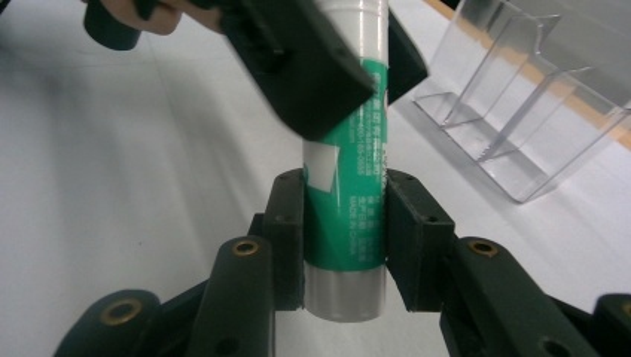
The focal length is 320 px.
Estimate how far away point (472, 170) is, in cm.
24.7
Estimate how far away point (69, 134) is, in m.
0.19
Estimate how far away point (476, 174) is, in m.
0.24
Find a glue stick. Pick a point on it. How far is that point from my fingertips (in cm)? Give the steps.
Where the fingertips would meet: pixel (340, 197), depth ≈ 11.2 cm
Glue stick: pixel (344, 158), depth ≈ 8.9 cm
Forward = object depth − fingertip depth = 8.9 − 11.2 = -2.3 cm
Right of the fingertips ≈ -0.1 cm
Down from the fingertips ≈ -1.2 cm
Distance = √(forward² + right² + down²) = √((-2.3)² + (-0.1)² + (-1.2)²) = 2.6 cm
